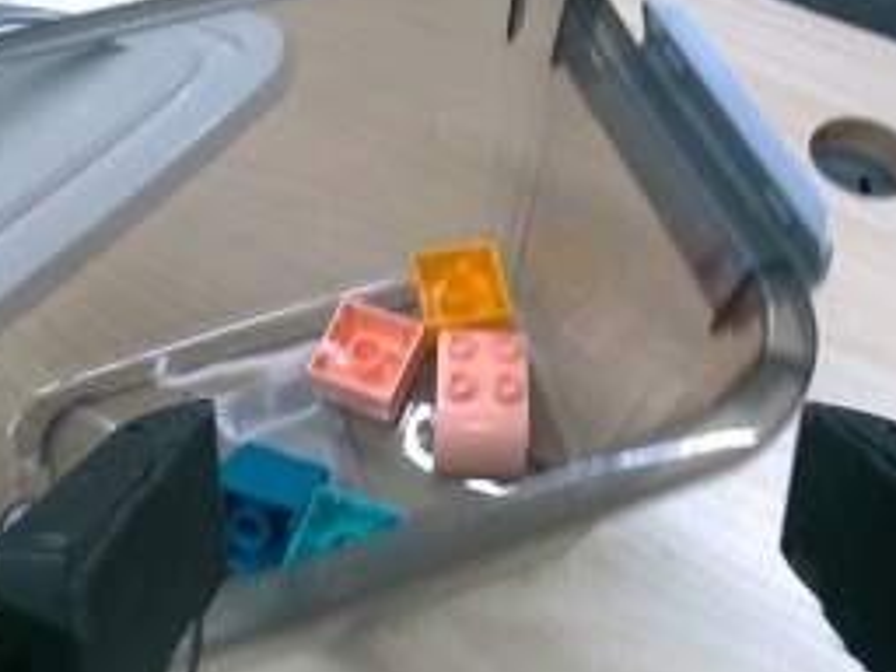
Q: Report the point-to-point distance between the pink block near (481, 418) and the blue brick near (348, 516). Round it. Use a full sentence.
A: Measured in 3D, the distance from the pink block near (481, 418) to the blue brick near (348, 516) is 2 inches.
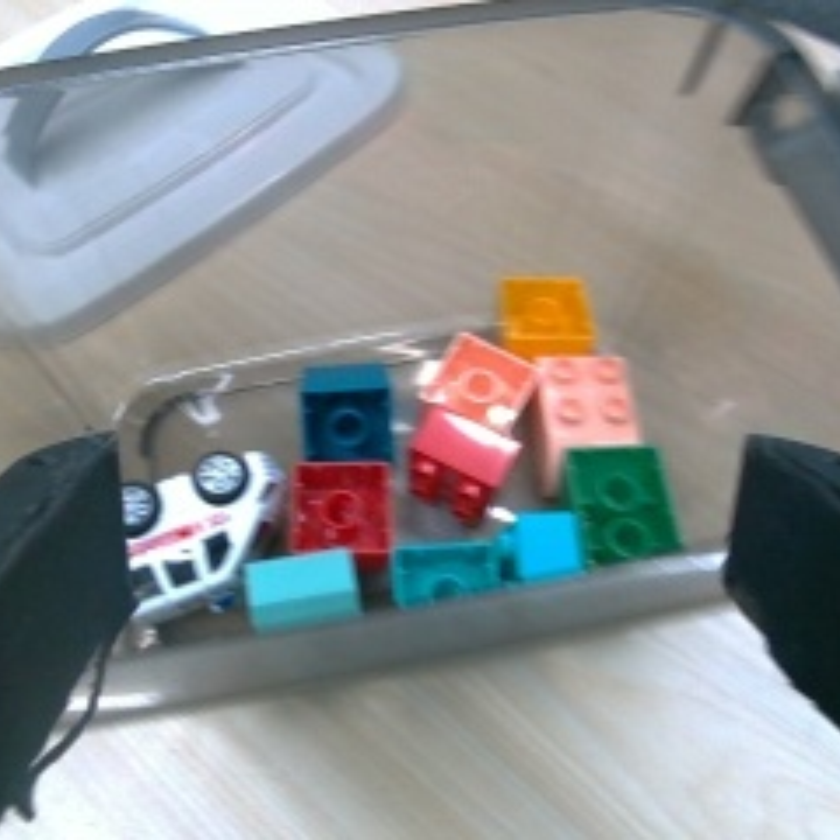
Q: Report the point-to-point distance between the teal brick near (439, 568) and the blue brick near (341, 390). Round it. Use a full sentence.
A: Measured in 3D, the distance from the teal brick near (439, 568) to the blue brick near (341, 390) is 3 inches.
